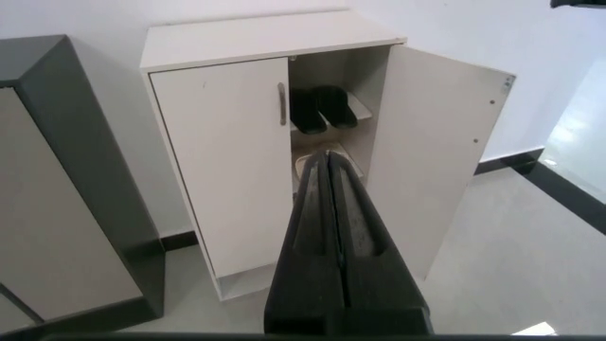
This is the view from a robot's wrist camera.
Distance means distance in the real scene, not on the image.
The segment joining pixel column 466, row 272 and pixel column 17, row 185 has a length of 1.385 m.
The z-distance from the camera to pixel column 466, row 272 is 1.218 m.
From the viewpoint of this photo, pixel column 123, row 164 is 0.957 m away.
